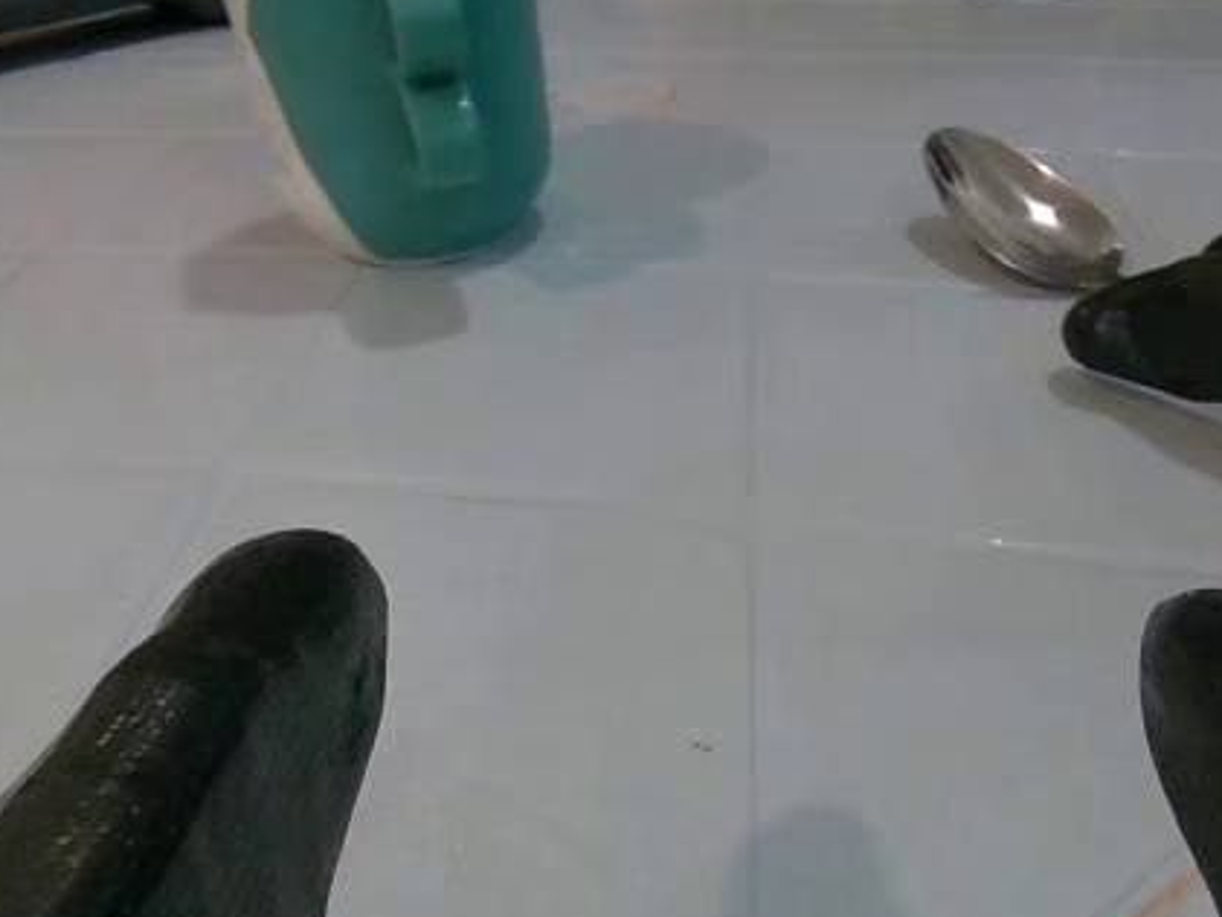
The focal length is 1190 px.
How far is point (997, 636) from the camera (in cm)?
20.6
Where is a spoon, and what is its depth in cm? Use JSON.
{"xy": [1014, 207], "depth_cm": 30.6}
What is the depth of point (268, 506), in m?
0.244
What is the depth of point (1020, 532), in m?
0.229
